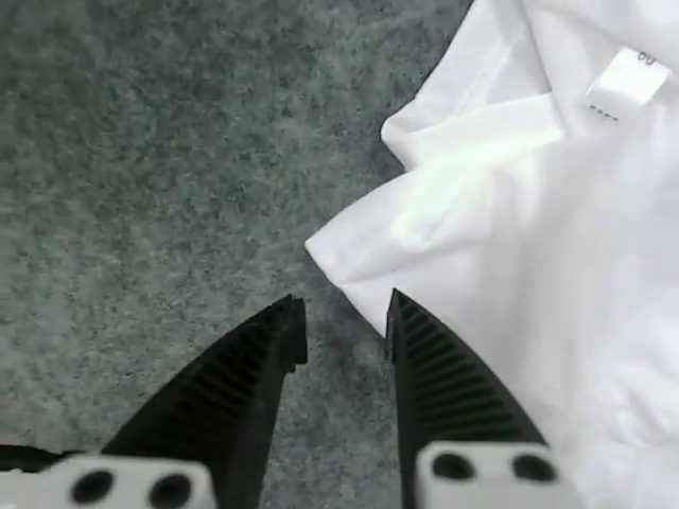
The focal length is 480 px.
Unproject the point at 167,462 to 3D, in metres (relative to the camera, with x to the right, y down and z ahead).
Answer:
(-0.026, 0.033, 0.074)

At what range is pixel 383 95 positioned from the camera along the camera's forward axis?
5.52 inches

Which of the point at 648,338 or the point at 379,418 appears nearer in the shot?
the point at 648,338

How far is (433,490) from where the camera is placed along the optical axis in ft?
0.23

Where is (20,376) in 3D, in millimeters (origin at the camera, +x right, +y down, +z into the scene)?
(-101, 42, 156)

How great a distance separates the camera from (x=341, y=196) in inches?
5.83

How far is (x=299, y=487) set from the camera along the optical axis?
7.10 inches

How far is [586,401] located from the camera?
5.82 inches

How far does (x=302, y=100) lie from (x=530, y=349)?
102 mm

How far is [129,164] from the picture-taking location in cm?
13.8

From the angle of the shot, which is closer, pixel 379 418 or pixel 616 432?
pixel 616 432

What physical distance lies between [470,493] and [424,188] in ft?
0.30

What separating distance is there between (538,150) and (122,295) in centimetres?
13.5

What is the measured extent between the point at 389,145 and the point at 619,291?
0.08 meters

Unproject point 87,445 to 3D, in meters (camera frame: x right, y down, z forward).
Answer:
(-0.085, 0.068, 0.166)

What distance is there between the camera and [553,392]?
149 mm

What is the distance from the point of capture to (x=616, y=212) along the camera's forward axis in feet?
0.50

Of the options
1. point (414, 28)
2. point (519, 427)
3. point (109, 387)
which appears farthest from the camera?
point (109, 387)

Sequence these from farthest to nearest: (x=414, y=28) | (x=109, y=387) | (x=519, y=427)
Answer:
1. (x=109, y=387)
2. (x=414, y=28)
3. (x=519, y=427)

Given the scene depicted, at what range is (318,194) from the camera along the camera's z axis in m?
0.15

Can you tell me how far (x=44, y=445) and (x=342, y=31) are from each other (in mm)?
166

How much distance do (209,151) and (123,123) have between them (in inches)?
0.94

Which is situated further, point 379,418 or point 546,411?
point 379,418
